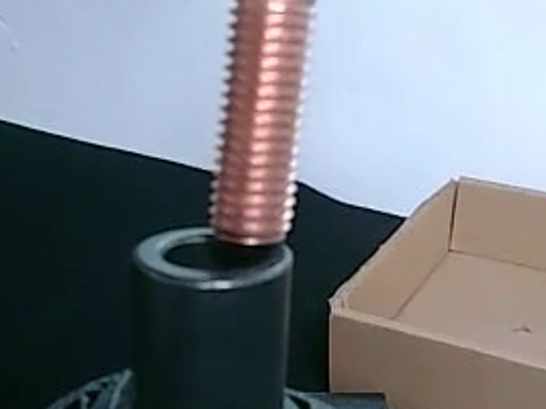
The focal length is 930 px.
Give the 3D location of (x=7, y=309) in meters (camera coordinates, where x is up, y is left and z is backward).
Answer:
(-0.039, 0.100, -0.342)

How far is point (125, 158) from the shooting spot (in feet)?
1.634

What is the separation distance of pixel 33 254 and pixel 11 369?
8.8 cm

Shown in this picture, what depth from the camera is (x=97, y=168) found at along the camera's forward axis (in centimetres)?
48.0

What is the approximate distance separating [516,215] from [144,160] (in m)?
0.219

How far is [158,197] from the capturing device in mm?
446

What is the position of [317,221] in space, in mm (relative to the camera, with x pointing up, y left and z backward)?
(-8, -20, -421)

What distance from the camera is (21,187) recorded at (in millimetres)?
453

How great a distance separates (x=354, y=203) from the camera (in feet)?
1.425

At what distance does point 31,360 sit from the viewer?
31.0cm

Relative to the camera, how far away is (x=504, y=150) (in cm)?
38.9

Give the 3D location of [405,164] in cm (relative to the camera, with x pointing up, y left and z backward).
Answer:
(1.7, -5.8, -41.3)

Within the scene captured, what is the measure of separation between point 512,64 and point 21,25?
0.253 m

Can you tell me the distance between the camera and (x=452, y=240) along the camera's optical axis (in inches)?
14.19

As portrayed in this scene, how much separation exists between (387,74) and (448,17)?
36 mm

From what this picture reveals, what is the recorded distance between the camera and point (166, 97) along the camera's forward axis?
459mm
